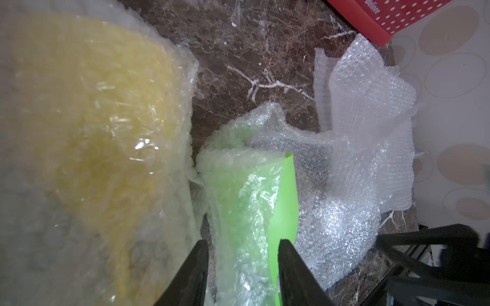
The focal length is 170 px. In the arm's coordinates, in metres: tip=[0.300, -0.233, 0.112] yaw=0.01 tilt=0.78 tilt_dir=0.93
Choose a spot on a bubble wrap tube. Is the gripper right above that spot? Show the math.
Bubble wrap tube: at (65, 50)
Where the gripper would land: (193, 214)
Offset right in the picture ~ -0.083 m
Offset up in the picture ~ 0.090 m
Picture right, in the arm's axes = (cos(yaw), sin(yaw)) = (cos(0.01), sin(0.01)) = (1.000, 0.010)
Picture up, in the arm's axes = (-sin(yaw), cos(yaw)) = (-0.010, 1.000)
Move = offset right * picture right + offset up * picture up = -0.083 * (1.000, 0.010) + 0.090 * (-0.010, 1.000) = (-0.084, 0.089) m
Target = tip + move = (0.300, -0.233) + (-0.084, 0.089) = (0.216, -0.144) m
Distance to move = sqrt((-0.084)**2 + 0.089**2) = 0.122 m
Lined up (within 0.02 m)? 0.122 >= 0.02, so no
